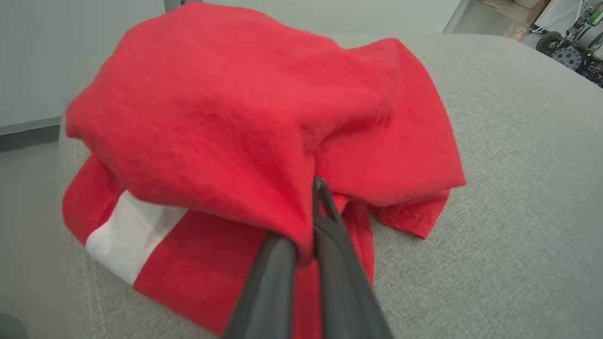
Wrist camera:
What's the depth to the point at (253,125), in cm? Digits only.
8.9

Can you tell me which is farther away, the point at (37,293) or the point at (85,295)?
point at (37,293)

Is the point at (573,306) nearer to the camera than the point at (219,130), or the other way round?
point at (219,130)

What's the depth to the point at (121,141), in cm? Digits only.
9.6

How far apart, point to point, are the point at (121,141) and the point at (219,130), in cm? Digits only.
4.0

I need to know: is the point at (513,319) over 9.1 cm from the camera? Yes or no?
Yes.

